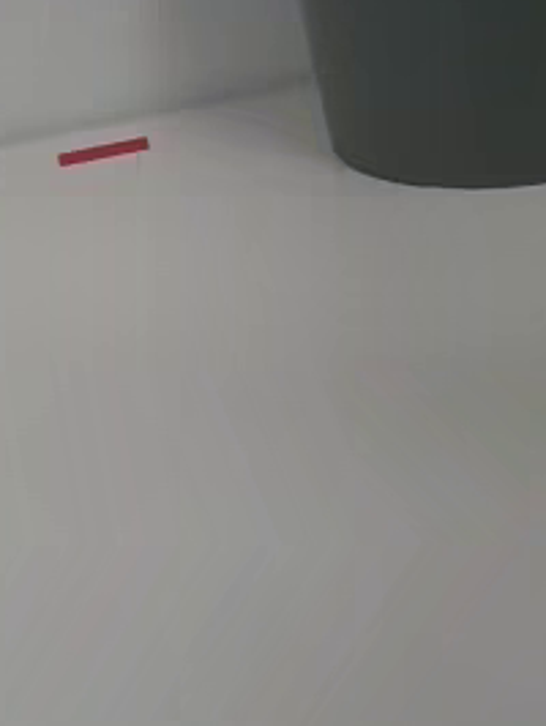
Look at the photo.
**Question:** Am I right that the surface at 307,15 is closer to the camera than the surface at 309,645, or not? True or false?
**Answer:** False.

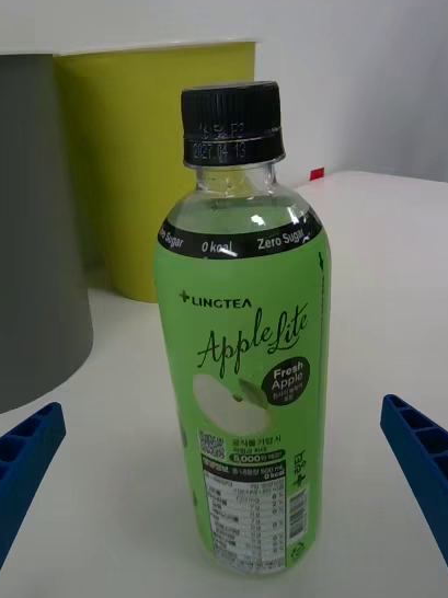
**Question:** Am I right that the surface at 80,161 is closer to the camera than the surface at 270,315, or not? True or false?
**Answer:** False.

